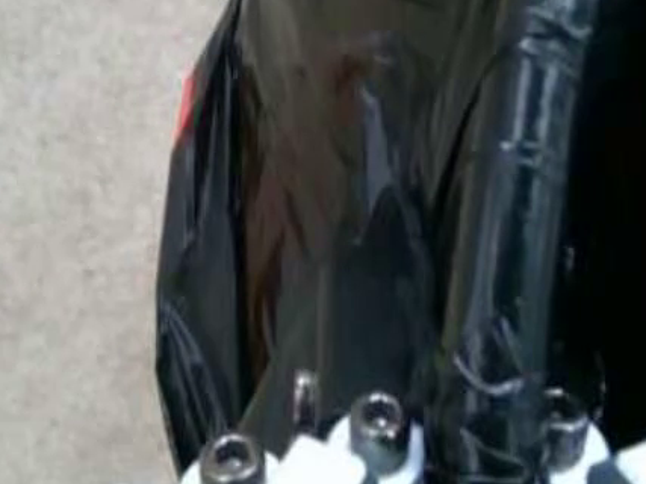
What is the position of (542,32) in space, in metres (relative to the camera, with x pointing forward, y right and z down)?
(0.089, 0.027, -0.019)

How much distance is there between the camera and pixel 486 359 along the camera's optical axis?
0.085 meters

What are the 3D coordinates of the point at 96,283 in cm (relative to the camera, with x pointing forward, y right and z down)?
(56.3, -17.0, 2.3)

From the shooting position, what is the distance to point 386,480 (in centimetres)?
9.1

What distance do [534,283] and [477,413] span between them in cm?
1.3

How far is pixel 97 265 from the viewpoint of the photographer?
569mm

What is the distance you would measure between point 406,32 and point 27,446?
1.532 feet

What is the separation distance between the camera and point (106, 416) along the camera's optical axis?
0.530 m

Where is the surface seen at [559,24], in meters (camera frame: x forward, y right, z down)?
(0.089, 0.029, -0.020)

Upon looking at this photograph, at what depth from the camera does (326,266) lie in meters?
0.124

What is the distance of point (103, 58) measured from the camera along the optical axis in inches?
25.09

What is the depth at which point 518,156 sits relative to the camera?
0.283 ft

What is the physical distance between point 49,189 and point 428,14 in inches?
20.55

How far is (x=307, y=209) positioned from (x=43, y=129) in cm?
51.8

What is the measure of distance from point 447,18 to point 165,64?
0.571 m

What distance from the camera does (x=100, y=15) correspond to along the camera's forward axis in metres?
0.652

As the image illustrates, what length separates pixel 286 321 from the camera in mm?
134
